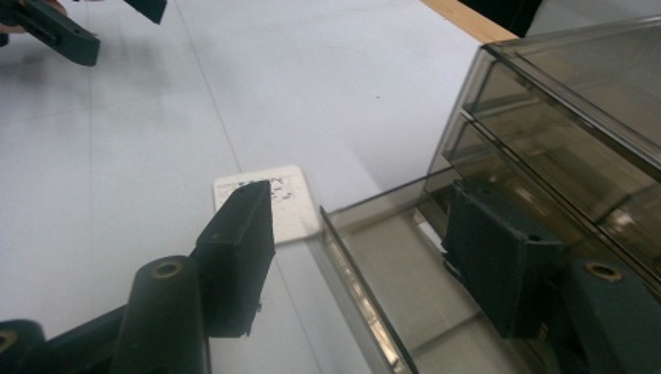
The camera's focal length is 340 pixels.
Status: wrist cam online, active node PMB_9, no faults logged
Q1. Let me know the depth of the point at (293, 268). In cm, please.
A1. ~18.6 centimetres

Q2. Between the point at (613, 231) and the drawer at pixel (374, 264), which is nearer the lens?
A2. the point at (613, 231)

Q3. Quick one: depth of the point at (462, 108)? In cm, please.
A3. ~17.1 centimetres

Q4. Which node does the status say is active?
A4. The active node is PMB_9.

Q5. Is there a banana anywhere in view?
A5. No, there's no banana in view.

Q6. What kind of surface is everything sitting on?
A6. A white tabletop

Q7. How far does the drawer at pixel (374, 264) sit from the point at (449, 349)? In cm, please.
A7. ~5.5 centimetres

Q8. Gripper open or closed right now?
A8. The gripper is open.

